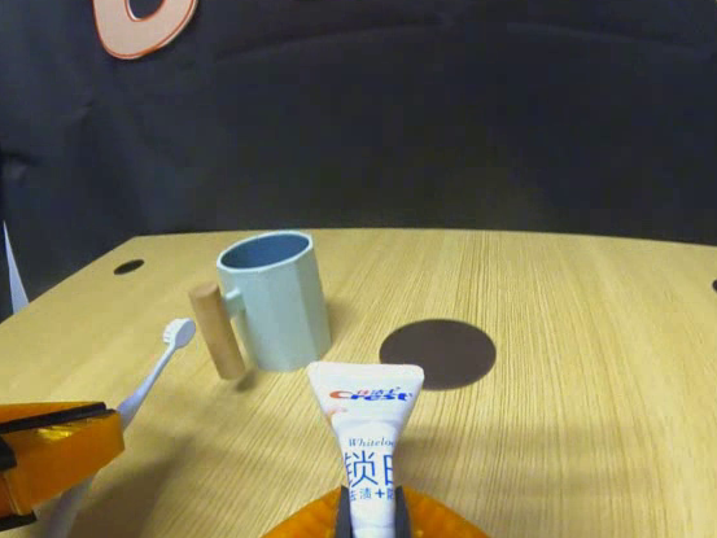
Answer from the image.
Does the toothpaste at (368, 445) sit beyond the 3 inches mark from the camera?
yes
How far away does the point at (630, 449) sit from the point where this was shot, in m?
0.226 metres
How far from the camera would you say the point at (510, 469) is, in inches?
9.1 inches
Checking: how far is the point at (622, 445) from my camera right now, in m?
0.231 metres
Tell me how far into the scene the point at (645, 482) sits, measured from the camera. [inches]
7.8 inches
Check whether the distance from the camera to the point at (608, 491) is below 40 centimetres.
yes
